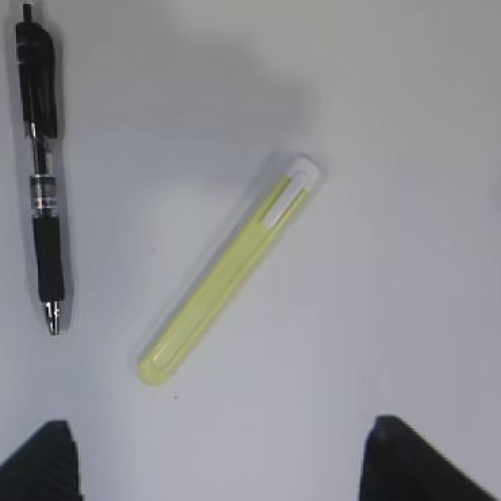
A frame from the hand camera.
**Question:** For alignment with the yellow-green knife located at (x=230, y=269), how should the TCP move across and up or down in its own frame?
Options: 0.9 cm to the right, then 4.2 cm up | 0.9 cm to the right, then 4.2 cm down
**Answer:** 0.9 cm to the right, then 4.2 cm down

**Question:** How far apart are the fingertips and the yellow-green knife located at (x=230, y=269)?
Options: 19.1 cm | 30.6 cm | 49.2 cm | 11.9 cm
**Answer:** 19.1 cm

